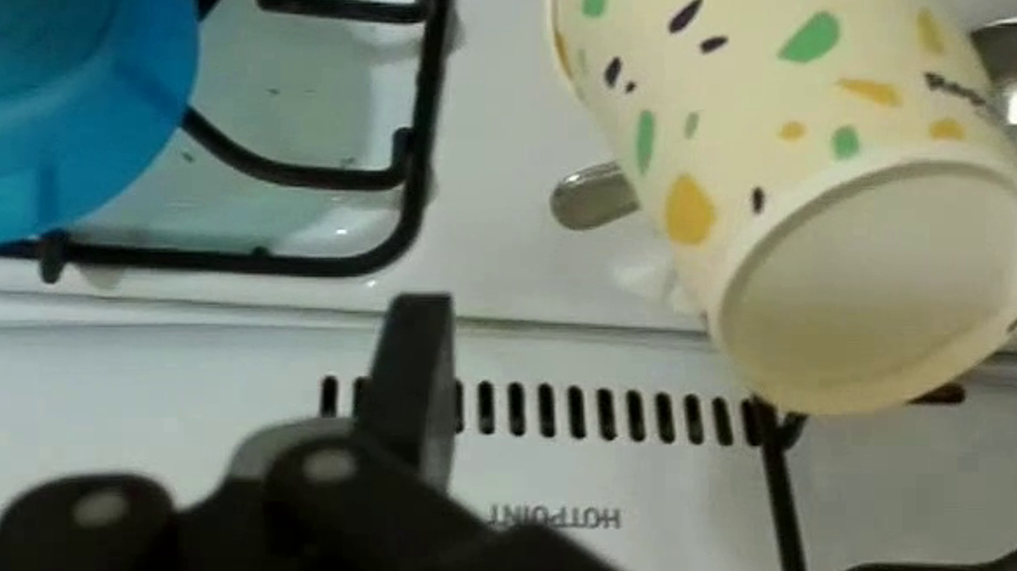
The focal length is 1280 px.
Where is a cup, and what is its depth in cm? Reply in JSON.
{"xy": [768, 63], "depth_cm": 22.1}
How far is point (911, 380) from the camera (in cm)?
23.8
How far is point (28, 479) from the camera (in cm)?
39.7
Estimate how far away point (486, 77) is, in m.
0.417
